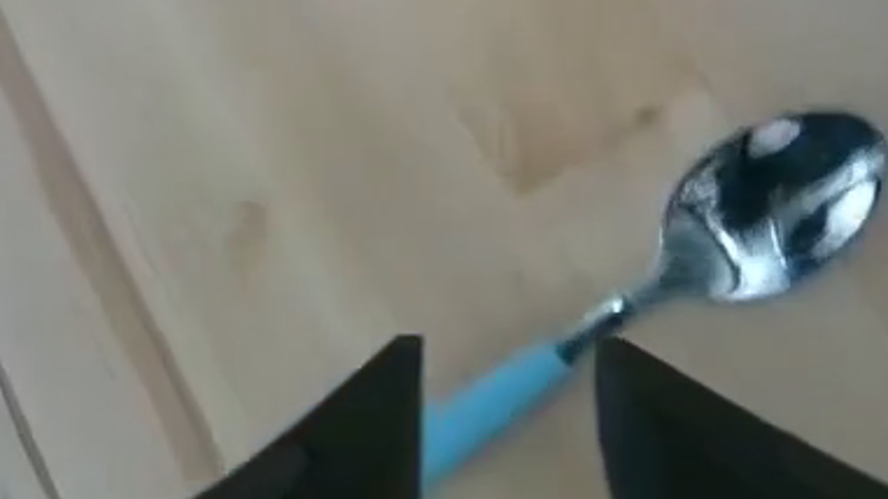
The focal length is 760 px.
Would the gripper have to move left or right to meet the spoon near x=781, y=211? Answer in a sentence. The spoon near x=781, y=211 is positioned to the gripper's right.
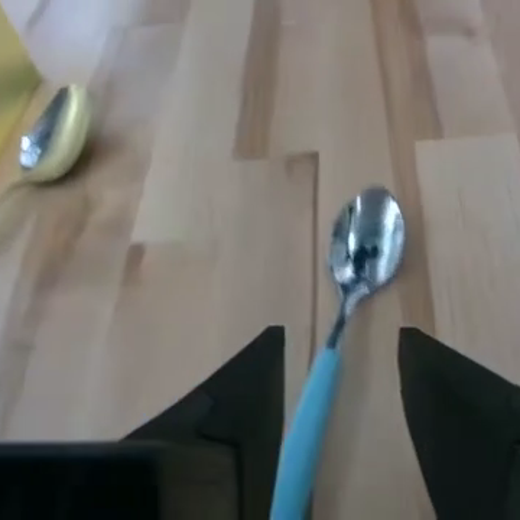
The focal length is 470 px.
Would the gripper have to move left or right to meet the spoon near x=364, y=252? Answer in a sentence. The spoon near x=364, y=252 is positioned to the gripper's right.
